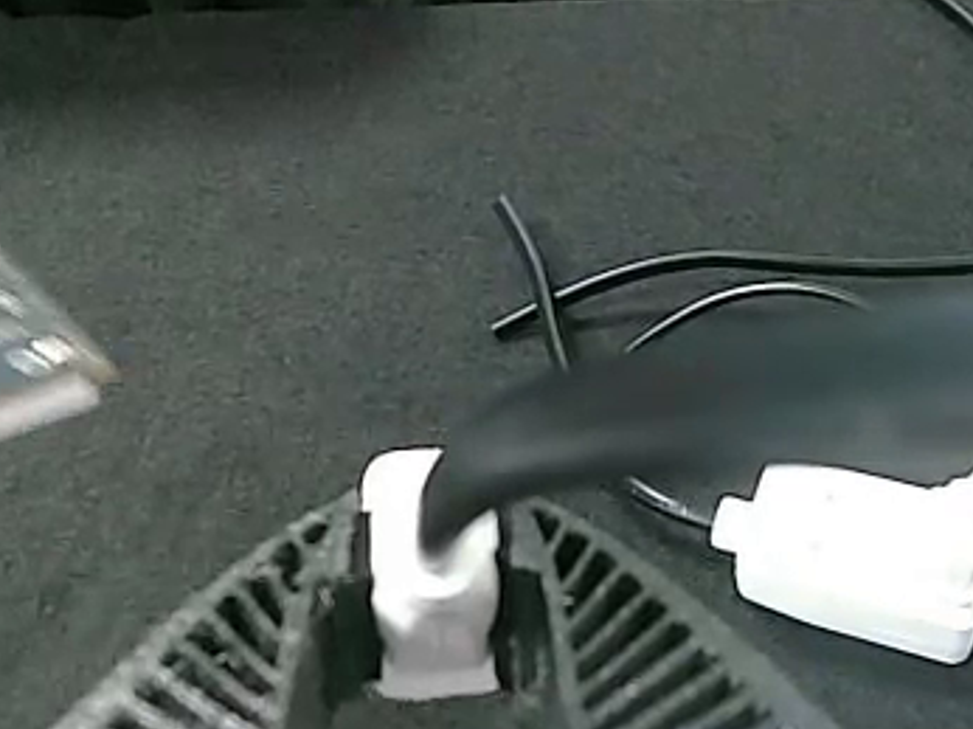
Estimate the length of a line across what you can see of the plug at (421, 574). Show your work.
Physical span ≈ 1.2 cm
Edges: (369, 579), (498, 568)
Span in pixels = sqrt((498 - 369)^2 + (579 - 568)^2) = 129 px
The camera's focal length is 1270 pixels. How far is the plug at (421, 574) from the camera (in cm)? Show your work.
Depth = focal length * physical span / span in pixels = 1270 * 1.2 / 129 = 11.8 cm
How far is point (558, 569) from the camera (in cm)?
11.8
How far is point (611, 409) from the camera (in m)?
0.07
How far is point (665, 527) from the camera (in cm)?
28.0
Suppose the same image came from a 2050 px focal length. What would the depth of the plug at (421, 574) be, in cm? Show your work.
Depth = focal length * physical span / span in pixels = 2050 * 1.2 / 129 = 19.1 cm
